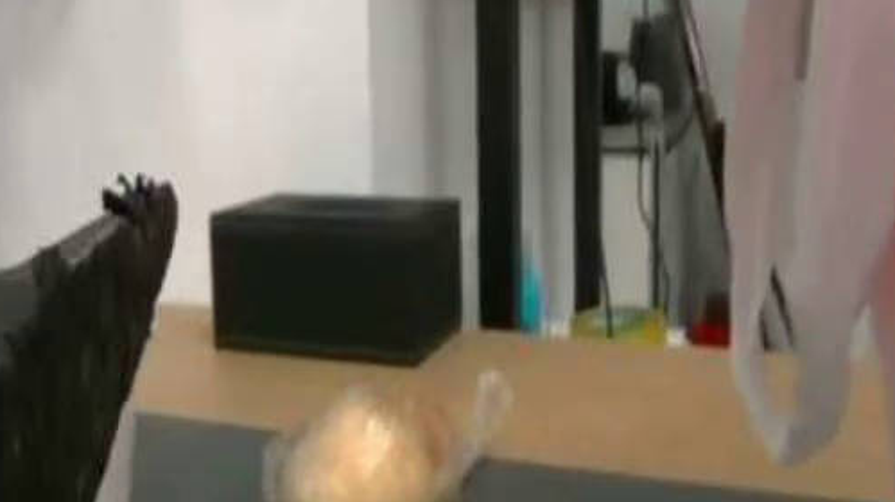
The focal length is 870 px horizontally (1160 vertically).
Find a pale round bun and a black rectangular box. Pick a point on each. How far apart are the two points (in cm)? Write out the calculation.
Pale round bun: pixel (357, 486), depth ≈ 44.6 cm
Black rectangular box: pixel (316, 275), depth ≈ 75.6 cm
Gap in the image plane ≈ 9.8 cm
Depth gap = 75.6 - 44.6 = 31.0 cm
Total distance = √(gap in the image plane² + depth gap²) = √(9.8² + 31.0²) = 32.5 cm
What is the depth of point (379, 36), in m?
0.888
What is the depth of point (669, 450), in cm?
56.7
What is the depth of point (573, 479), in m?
0.529
